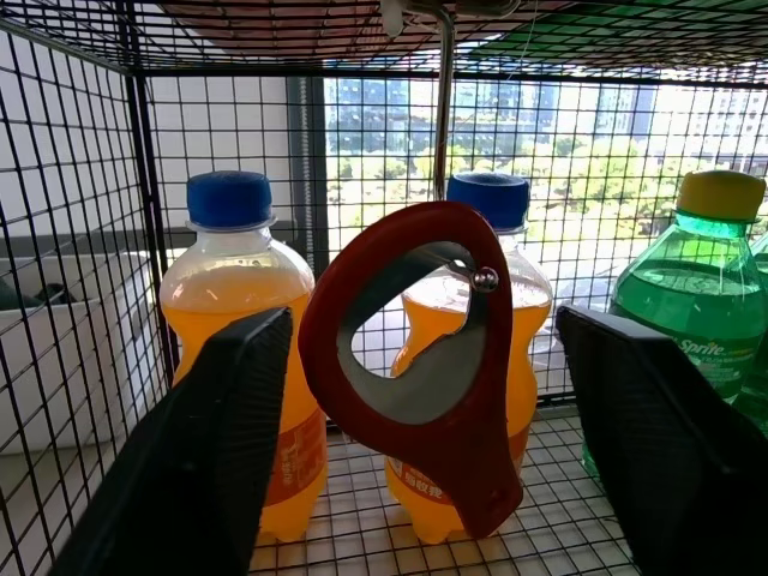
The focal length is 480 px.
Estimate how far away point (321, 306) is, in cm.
9.1
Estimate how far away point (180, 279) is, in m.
0.176
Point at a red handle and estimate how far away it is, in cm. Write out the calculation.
Location: (460, 449)
Endpoints: (308, 377), (507, 367)
Apparent size = √((507 − 308)² + (377 − 367)²) = 199 px
True size ≈ 4.2 cm
Depth = focal length × true size ÷ apparent size = 480 × 4.2 ÷ 199 = 10.1 cm
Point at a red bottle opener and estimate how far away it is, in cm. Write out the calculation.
Location: (436, 417)
Endpoints: (306, 377), (507, 367)
Apparent size = √((507 − 306)² + (377 − 367)²) = 201 px
True size ≈ 4.3 cm
Depth = focal length × true size ÷ apparent size = 480 × 4.3 ÷ 201 = 10.3 cm
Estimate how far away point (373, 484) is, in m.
0.262
